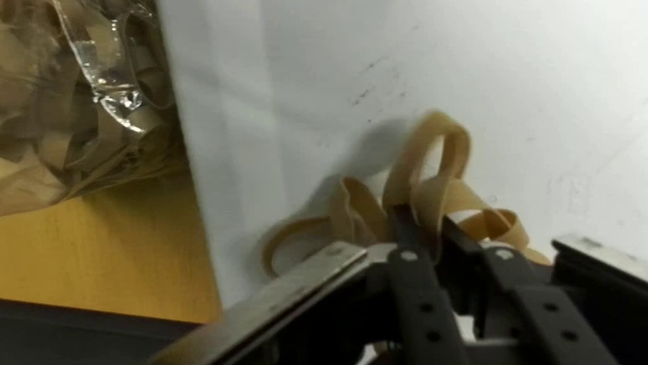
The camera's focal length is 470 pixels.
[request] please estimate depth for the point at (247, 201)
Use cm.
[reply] 21.6 centimetres
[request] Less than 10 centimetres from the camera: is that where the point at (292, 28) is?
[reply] no
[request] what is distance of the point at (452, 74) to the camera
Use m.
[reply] 0.185 metres
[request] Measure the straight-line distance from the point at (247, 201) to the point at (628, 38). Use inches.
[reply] 6.5 inches
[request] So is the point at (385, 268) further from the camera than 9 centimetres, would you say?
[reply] yes
